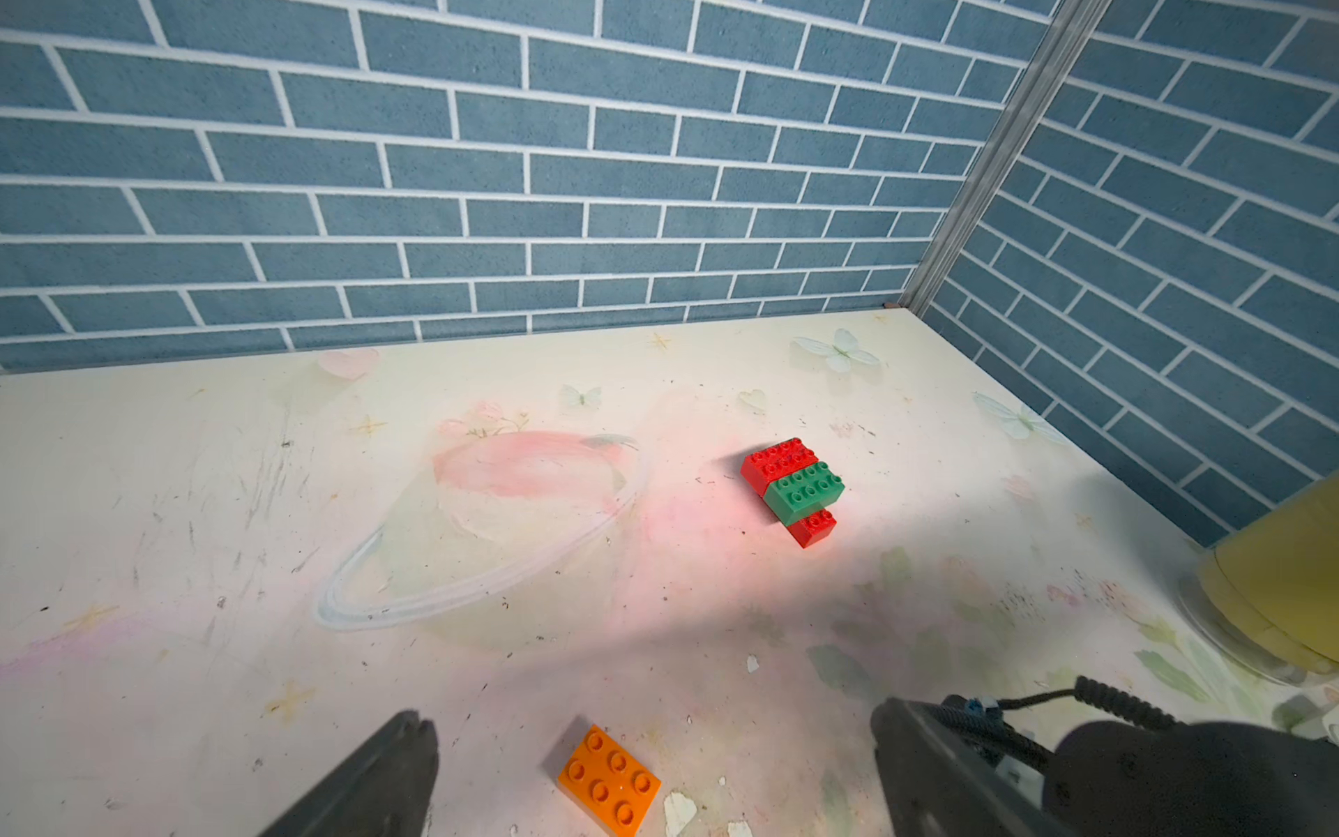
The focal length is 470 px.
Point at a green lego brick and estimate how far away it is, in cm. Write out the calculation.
Pixel: (802, 492)
Opposite edges: (771, 508), (837, 475)
Apparent span = sqrt((837 - 771)^2 + (508 - 475)^2) = 74 px
Physical span ≈ 6.4 cm
Depth = focal length * physical span / apparent span = 470 * 6.4 / 74 = 40.6 cm
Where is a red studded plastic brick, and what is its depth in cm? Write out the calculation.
Pixel: (774, 463)
Opposite edges: (746, 481), (804, 445)
Apparent span = sqrt((804 - 746)^2 + (481 - 445)^2) = 68 px
Physical span ≈ 6.2 cm
Depth = focal length * physical span / apparent span = 470 * 6.2 / 68 = 42.9 cm
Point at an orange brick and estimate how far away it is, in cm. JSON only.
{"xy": [607, 780], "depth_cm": 25.2}
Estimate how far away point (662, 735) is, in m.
0.288
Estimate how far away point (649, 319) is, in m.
0.623
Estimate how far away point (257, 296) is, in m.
0.443
